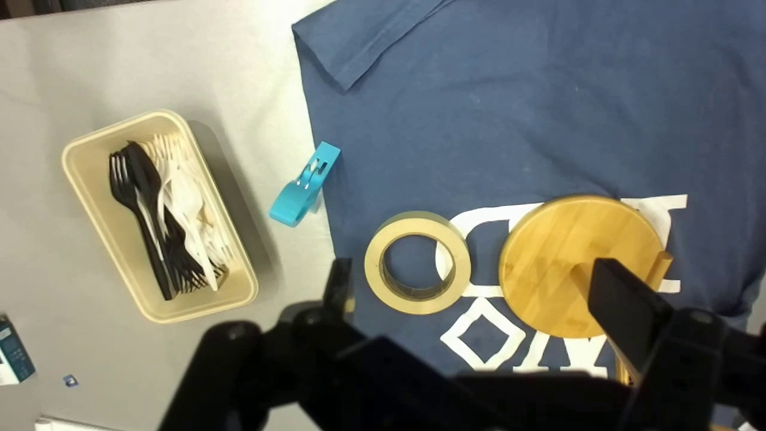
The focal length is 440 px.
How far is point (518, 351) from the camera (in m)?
0.518
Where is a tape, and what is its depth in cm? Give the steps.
Position in the image: (374, 263)
Endpoints: (364, 263), (470, 263)
Size in pixels = 470 - 364 = 106 px
True size ≈ 11.3 cm
Distance = focal length × true size / size in pixels = 440 × 11.3 / 106 = 46.9 cm
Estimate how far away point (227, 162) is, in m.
0.482
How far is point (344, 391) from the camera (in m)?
0.096
